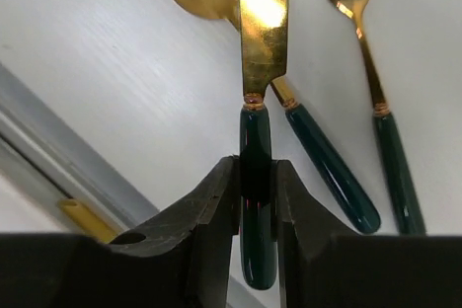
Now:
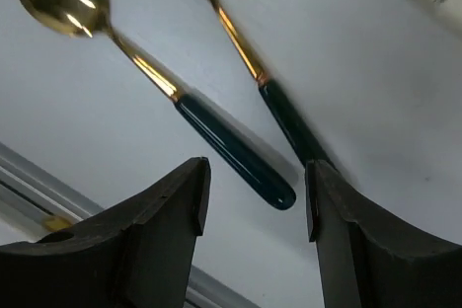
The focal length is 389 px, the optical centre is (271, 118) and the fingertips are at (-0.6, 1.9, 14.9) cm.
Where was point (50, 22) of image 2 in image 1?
out of view
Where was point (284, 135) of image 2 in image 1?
[380, 165]
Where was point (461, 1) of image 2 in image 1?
out of view
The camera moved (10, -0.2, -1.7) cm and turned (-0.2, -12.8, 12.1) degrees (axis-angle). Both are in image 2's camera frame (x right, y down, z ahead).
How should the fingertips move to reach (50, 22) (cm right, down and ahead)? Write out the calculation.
Same point in image 1: out of view, so can't triangulate
Depth ≈ 19.7 cm
Right of the camera = (x − centre x) × depth / focal length = (50 − 271) × 19.7 / 389 = -11.2 cm
Down from the camera = (y − centre y) × depth / focal length = (22 − 118) × 19.7 / 389 = -4.9 cm
From the fingertips = (right, down, depth) − fingertips = (-11.2, -4.9, 19.7) − (-0.6, 1.9, 14.9) = (-10.6, -6.8, 4.8) cm
If I closed now, would that point be between the fingertips? no
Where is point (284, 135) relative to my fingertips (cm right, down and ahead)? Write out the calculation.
Same point in image 1: (380, 165)
Lens distortion: small
With the camera's turn undone = (380, 165) rotated by (0.2, 12.8, -12.1) degrees = (490, 132)
Parallax in x = 490 − 284 = 206 px
Pixels from centre = 490 − 271 = 219 px
Depth = (focal length × move right − pixels from centre × move ahead) / parallax = (389 × 10 − 219 × (-1.7)) / 206 = (3890 − (-372.3)) / 206 = 4262.3 / 206 = 20.7 cm
Right of the camera = (x − centre x) × depth / focal length = (284 − 271) × 20.7 / 389 = 0.7 cm
Down from the camera = (y − centre y) × depth / focal length = (135 − 118) × 20.7 / 389 = 0.9 cm
From the fingertips = (right, down, depth) − fingertips = (0.7, 0.9, 20.7) − (-0.6, 1.9, 14.9) = (1.3, -1.0, 5.8) cm
If I closed now, would that point be between the fingertips? no
